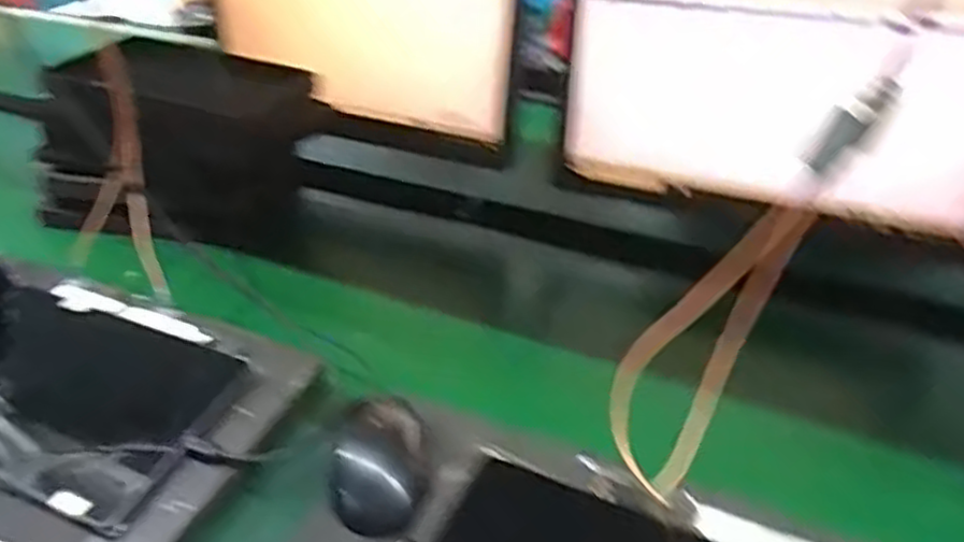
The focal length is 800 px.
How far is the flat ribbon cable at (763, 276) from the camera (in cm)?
50.8
